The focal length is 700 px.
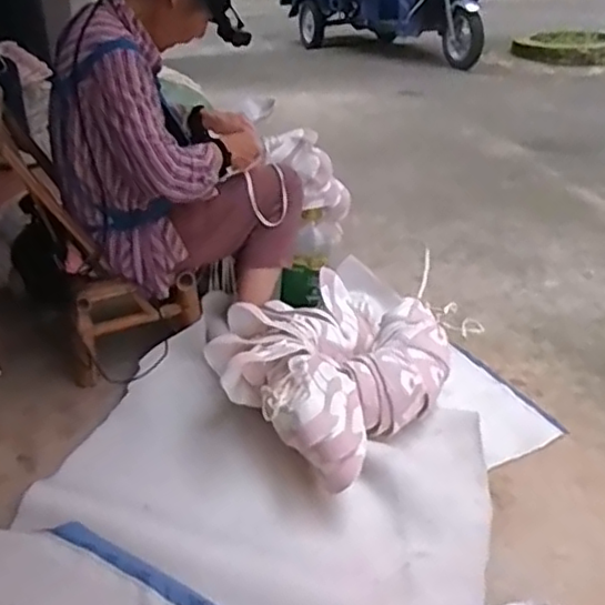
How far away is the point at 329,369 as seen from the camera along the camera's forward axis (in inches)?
52.20

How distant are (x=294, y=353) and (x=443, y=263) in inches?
39.48

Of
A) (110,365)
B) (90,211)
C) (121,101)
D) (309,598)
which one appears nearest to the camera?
(309,598)

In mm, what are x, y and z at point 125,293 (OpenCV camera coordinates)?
(-382, -20, 1486)

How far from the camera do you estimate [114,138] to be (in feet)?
4.13

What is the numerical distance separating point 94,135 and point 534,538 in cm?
104.9

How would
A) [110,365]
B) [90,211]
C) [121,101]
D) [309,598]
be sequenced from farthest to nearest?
[110,365] > [90,211] > [121,101] > [309,598]

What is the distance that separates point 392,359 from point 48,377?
0.79 meters

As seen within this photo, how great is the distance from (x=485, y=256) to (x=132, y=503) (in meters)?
1.43

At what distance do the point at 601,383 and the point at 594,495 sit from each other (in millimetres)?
403

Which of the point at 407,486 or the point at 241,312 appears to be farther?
the point at 241,312

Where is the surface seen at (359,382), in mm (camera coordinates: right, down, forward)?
(105, 149, 1320)

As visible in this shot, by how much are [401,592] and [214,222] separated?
2.563 feet

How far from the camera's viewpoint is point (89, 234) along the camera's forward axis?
1.41 meters

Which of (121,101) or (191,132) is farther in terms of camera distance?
(191,132)

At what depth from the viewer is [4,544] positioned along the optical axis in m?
1.05

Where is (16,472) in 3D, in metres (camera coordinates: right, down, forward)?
(-0.536, 0.317, 1.282)

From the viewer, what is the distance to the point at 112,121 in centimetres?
123.7

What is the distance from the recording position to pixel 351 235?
2.25m

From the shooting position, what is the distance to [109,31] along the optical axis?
1.25 metres

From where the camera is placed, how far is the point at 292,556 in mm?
1167

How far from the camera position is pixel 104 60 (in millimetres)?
1200
